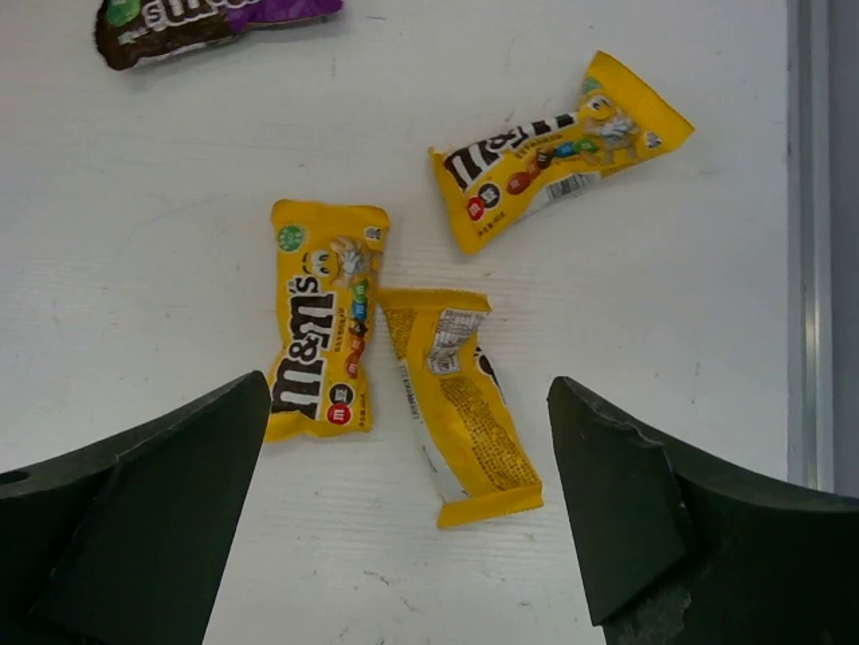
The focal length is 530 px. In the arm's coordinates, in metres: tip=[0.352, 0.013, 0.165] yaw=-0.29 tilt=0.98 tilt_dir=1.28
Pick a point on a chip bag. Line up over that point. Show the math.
Chip bag: pixel (329, 245)
Where the gripper would land: (417, 385)
Gap right in the picture ≈ -0.047 m
Gap up in the picture ≈ 0.075 m
Picture right, in the arm's axes = (cos(yaw), sin(yaw)) = (cos(-0.29), sin(-0.29)) = (0.958, -0.286)
Picture up, in the arm's axes = (-sin(yaw), cos(yaw)) = (0.286, 0.958)
Move = gap right * picture right + gap up * picture up = -0.047 * (0.958, -0.286) + 0.075 * (0.286, 0.958) = (-0.024, 0.085) m
New position = tip + move = (0.352, 0.013) + (-0.024, 0.085) = (0.328, 0.098) m
Distance to move = sqrt((-0.024)^2 + 0.085^2) = 0.088 m
Lined up to begin with (within 0.02 m)? 0.088 >= 0.02, so no
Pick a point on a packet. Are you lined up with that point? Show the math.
Packet: pixel (497, 180)
Where the gripper would land: (417, 385)
Gap right in the picture ≈ 0.040 m
Gap up in the picture ≈ 0.105 m
Picture right, in the arm's axes = (cos(yaw), sin(yaw)) = (cos(-0.29), sin(-0.29)) = (0.958, -0.286)
Picture up, in the arm's axes = (-sin(yaw), cos(yaw)) = (0.286, 0.958)
Move = gap right * picture right + gap up * picture up = 0.040 * (0.958, -0.286) + 0.105 * (0.286, 0.958) = (0.068, 0.089) m
New position = tip + move = (0.352, 0.013) + (0.068, 0.089) = (0.420, 0.102) m
Distance to move = sqrt(0.068^2 + 0.089^2) = 0.112 m
Lined up (within 0.02 m)? 0.112 >= 0.02, so no
